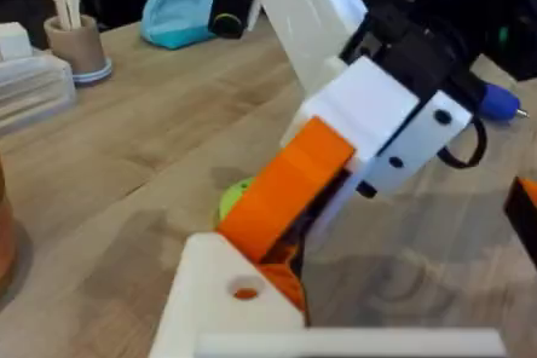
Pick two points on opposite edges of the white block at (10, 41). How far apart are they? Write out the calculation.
Physical size ~ 3.9 cm
Endpoints: (8, 23), (13, 58)
Apparent size = sqrt((13 - 8)**2 + (58 - 23)**2) = 35 px
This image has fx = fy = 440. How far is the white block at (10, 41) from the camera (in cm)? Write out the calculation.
Distance from the camera = focal length * physical size / apparent size = 440 * 3.9 / 35 = 49.0 cm
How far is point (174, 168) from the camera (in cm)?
44.9
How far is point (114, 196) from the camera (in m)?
0.405
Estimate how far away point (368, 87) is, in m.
0.181
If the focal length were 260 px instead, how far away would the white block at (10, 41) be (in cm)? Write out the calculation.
Distance from the camera = focal length * physical size / apparent size = 260 * 3.9 / 35 = 29.0 cm
